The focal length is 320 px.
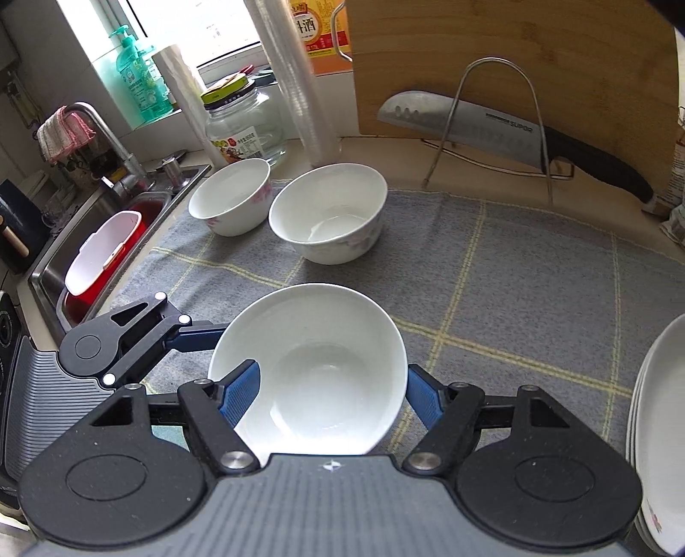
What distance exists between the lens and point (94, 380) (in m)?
0.132

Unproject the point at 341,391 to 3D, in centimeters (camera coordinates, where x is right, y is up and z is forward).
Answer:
(0.5, -5.2, 16.3)

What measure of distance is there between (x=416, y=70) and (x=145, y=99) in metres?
0.666

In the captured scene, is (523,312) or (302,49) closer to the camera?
(523,312)

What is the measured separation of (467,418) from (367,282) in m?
0.208

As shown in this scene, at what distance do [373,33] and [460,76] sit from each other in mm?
101

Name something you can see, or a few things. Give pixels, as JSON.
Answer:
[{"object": "sink", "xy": [107, 253]}]

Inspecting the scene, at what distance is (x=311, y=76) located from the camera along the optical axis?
0.316 m

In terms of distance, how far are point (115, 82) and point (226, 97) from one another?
0.518 metres

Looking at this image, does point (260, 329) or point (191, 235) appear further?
point (191, 235)

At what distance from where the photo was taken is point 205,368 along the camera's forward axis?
27.2 centimetres

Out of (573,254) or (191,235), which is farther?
(191,235)

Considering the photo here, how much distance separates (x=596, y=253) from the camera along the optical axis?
21.9cm

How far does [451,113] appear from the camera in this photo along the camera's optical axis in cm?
25.2

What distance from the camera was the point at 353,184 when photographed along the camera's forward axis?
304 millimetres

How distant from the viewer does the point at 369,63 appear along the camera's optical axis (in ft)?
0.886

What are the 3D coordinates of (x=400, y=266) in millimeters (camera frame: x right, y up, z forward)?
(61, 23, 274)

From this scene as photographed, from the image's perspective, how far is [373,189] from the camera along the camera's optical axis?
28.5 centimetres
